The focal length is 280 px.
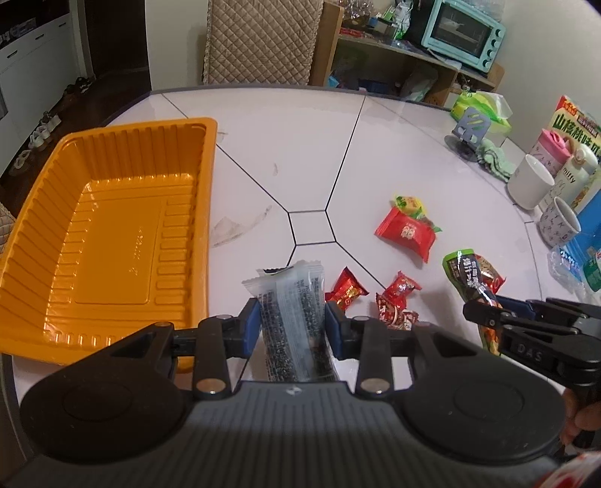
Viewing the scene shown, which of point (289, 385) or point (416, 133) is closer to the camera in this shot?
point (289, 385)

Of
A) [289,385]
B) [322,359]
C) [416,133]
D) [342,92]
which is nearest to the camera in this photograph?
[289,385]

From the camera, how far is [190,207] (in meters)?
0.299

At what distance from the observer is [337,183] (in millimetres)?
361

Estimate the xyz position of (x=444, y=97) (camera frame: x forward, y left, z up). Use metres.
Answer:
(1.040, -0.702, 0.645)

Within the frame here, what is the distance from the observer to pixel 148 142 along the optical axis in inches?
11.46

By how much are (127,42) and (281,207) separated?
2.940 metres

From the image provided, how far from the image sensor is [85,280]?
0.226 meters

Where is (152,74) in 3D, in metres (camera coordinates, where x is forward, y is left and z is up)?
(1.095, 0.701, 0.811)

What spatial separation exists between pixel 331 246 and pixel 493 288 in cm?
20.1

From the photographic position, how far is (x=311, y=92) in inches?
20.72

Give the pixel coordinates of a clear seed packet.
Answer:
(291, 300)

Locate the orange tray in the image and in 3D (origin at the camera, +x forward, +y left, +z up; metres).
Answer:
[109,233], at (0.263, 0.204, 0.004)

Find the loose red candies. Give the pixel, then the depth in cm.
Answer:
[348, 291], 24.6 cm

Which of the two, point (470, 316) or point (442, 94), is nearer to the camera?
point (470, 316)

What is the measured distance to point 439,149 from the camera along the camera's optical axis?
0.476 meters

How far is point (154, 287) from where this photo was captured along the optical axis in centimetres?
23.7

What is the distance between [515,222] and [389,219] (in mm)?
295

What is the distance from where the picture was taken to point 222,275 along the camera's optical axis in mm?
261

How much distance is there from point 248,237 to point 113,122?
35.6cm
